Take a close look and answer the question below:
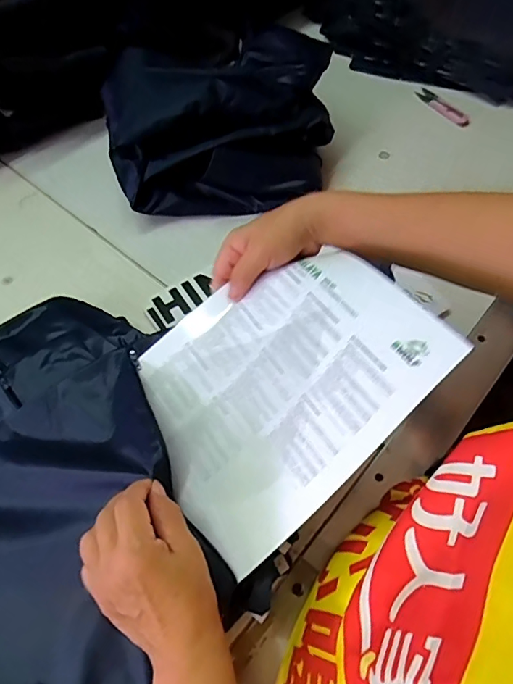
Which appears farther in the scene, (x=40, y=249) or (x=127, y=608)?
(x=40, y=249)

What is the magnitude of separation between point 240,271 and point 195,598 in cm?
25.5

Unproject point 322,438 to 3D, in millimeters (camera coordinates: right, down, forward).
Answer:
(48, 71, 347)

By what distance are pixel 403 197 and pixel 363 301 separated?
0.10 metres

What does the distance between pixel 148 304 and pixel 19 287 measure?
0.542ft

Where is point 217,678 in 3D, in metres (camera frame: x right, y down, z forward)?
(-0.024, 0.205, 0.289)

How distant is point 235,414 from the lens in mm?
396

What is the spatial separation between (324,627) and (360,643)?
0.10 meters

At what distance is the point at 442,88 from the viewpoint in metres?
0.72

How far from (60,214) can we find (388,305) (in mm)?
491

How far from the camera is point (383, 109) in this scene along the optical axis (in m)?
0.71

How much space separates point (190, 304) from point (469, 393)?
350mm

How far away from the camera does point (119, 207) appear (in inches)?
24.95

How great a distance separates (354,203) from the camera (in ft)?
1.29

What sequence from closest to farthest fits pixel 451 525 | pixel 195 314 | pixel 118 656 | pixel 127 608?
pixel 451 525 → pixel 127 608 → pixel 118 656 → pixel 195 314

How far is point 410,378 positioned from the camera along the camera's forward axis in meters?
0.31

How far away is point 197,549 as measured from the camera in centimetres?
33.8

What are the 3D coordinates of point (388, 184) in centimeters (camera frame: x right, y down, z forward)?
(18.8, -22.5, 67.7)

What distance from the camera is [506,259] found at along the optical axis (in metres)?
0.34

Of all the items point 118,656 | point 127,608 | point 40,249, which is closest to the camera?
point 127,608

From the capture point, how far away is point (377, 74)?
754mm

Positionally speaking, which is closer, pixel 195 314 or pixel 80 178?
pixel 195 314
